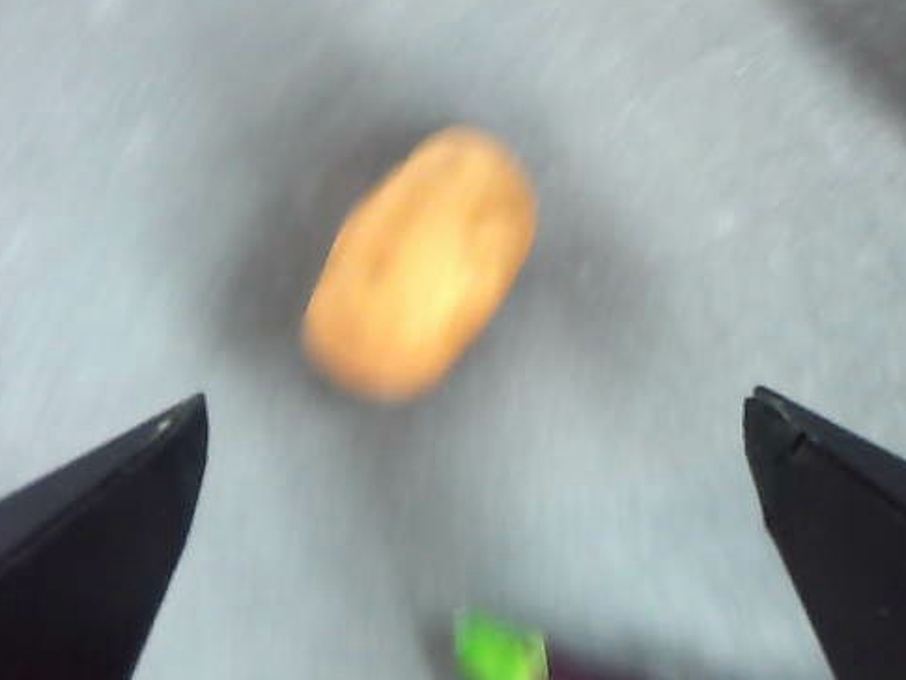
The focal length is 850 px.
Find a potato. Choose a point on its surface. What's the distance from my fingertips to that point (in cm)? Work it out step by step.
Where the fingertips would meet: at (478, 419), depth ≈ 13.3 cm
Potato: at (424, 262), depth ≈ 27.6 cm
Forward = object depth − fingertip depth = 27.6 − 13.3 = 14.3 cm
Right of the fingertips ≈ -1.8 cm
Down from the fingertips ≈ -2.2 cm
Straight-line distance = √(forward² + right² + down²) = √(14.3² + (-1.8)² + (-2.2)²) = 14.6 cm
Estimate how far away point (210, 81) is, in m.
0.368
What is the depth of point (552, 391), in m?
0.312
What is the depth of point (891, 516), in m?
0.094
